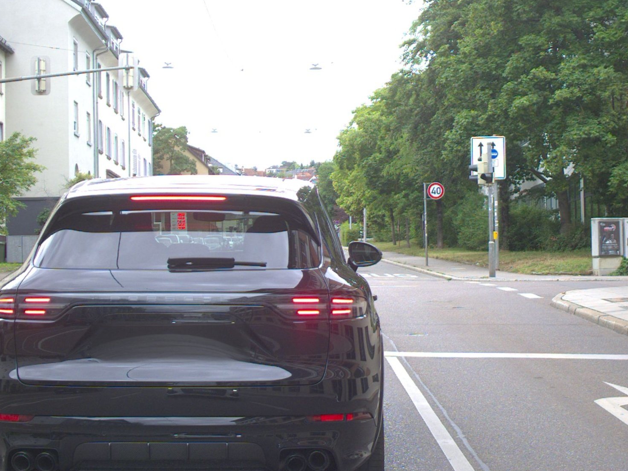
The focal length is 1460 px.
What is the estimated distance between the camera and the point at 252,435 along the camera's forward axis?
6.40m

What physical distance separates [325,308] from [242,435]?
70 cm

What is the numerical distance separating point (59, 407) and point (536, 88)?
37.4 meters

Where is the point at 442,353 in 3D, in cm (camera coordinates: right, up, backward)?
(138, -126, -1569)

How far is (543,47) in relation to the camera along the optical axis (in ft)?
143

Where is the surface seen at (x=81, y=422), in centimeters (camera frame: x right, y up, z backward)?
(-103, -82, -644)

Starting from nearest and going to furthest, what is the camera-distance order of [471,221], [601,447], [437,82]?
[601,447]
[437,82]
[471,221]

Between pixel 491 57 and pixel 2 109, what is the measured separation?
86.6 feet

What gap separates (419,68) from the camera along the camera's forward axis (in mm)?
60441

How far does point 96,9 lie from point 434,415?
6145 centimetres

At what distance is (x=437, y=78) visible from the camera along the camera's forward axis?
56613mm

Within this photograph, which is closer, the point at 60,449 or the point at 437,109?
the point at 60,449

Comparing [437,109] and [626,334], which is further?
[437,109]

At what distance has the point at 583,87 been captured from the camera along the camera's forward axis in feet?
136

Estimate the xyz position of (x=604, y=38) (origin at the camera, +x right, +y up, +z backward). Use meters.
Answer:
(9.58, 6.45, -47.98)

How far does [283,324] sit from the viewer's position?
6481 mm

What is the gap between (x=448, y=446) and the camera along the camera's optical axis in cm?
939

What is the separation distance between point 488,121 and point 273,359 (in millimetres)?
38930

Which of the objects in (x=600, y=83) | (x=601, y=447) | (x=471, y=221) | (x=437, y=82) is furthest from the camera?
(x=471, y=221)

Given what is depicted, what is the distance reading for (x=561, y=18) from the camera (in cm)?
4298

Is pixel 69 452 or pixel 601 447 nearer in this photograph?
pixel 69 452

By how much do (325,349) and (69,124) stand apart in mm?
64280

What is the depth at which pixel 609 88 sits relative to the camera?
136 ft
